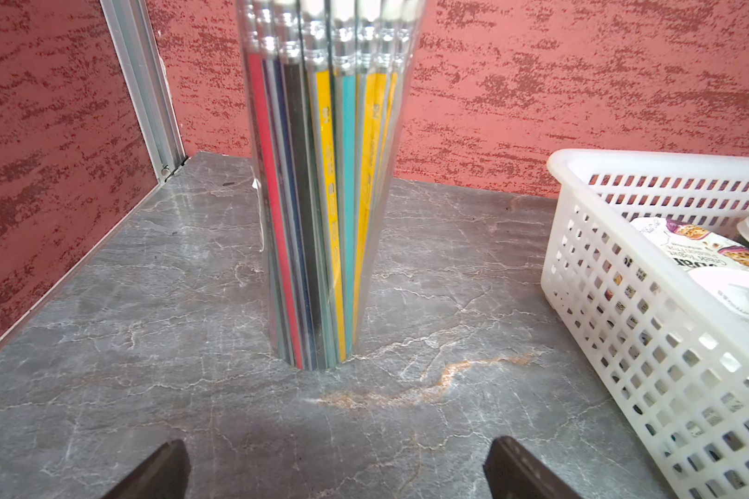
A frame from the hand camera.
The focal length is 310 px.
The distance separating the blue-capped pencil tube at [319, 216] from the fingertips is 8.6 cm.
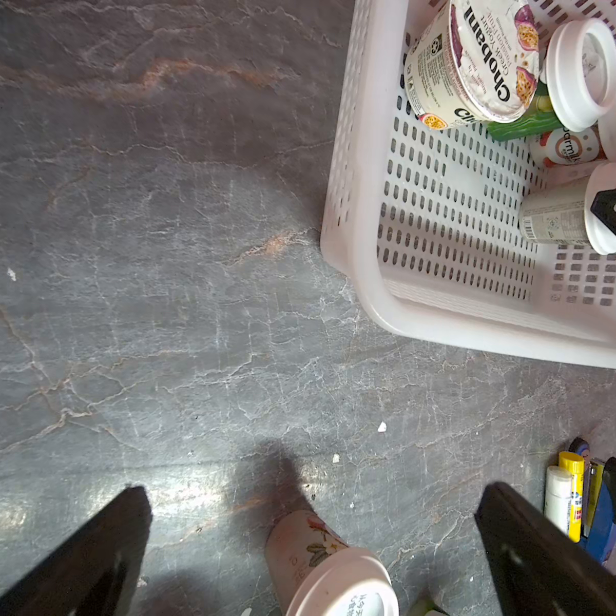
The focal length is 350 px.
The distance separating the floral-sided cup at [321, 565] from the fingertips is 13.4 cm.
